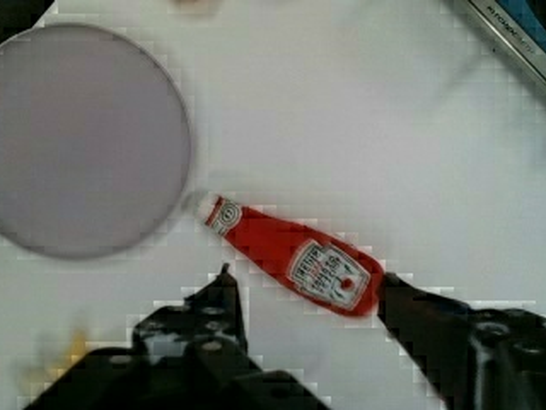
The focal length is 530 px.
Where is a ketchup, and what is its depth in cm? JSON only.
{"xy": [314, 263], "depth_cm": 52.5}
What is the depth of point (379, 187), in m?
0.563
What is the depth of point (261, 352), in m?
0.557
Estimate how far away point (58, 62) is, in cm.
53.7
